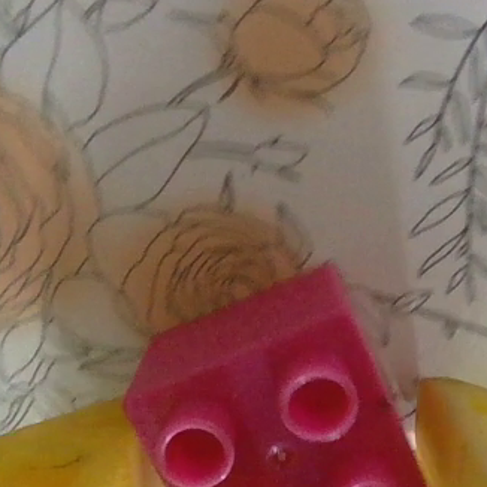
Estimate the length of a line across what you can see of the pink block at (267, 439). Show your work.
Physical size ≈ 3.0 cm
Opposite edges: (166, 481), (386, 390)
Apparent size = √((386 − 166)² + (481 − 390)²) = 238 px
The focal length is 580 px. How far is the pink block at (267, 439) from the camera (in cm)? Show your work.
Depth = focal length × physical size / apparent size = 580 × 3.0 / 238 = 7.3 cm
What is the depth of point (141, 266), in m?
0.090
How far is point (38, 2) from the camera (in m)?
0.082
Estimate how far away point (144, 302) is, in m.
0.091
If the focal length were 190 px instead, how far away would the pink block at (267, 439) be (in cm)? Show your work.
Depth = focal length × physical size / apparent size = 190 × 3.0 / 238 = 2.4 cm
